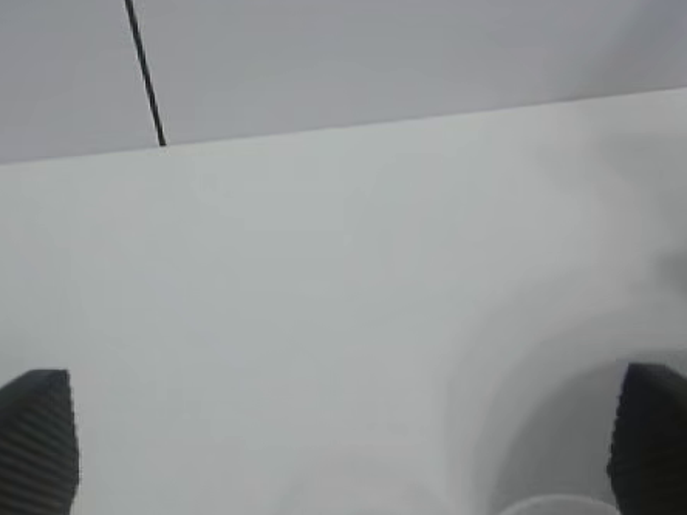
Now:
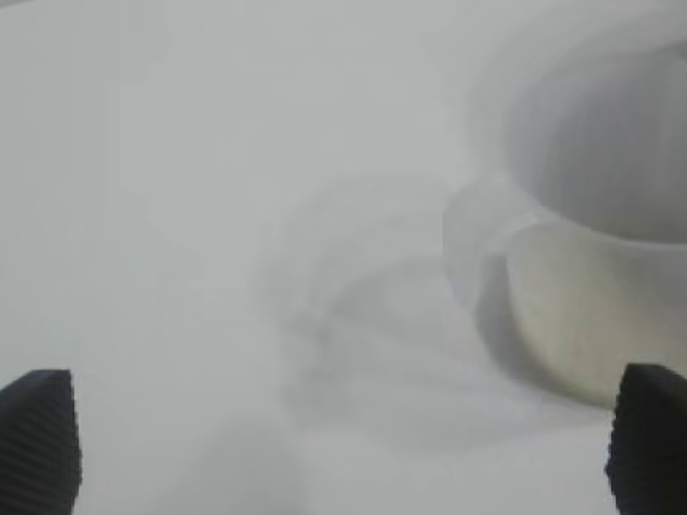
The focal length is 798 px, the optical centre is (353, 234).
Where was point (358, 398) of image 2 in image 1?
out of view
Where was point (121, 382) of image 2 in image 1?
out of view
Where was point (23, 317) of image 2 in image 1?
out of view
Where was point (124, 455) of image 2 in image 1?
out of view
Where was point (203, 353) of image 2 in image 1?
out of view
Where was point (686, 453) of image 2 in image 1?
on the gripper
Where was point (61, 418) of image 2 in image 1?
on the gripper
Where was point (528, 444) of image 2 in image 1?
out of view
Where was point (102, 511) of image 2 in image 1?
out of view
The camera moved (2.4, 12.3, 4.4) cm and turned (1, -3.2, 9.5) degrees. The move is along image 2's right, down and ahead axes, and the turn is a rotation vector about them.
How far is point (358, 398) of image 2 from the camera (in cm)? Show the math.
In image 1: out of view, so can't triangulate
Depth: about 24.0 cm
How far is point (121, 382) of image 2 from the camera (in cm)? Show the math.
In image 1: out of view, so can't triangulate
Depth: about 25.5 cm
